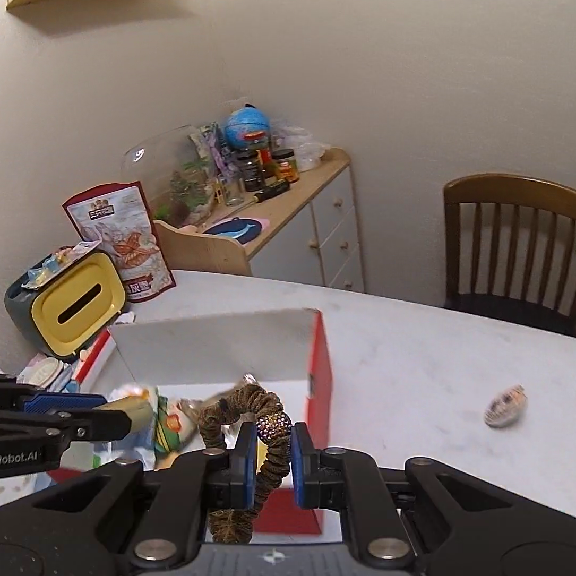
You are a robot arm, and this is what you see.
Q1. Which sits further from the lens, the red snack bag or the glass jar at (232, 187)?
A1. Looks like the glass jar.

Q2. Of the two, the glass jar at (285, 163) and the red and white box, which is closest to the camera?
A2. The red and white box is closer.

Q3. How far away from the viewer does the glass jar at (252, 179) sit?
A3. That's 99.7 cm.

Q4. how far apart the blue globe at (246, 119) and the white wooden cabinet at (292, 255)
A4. Straight line: 49.5 cm.

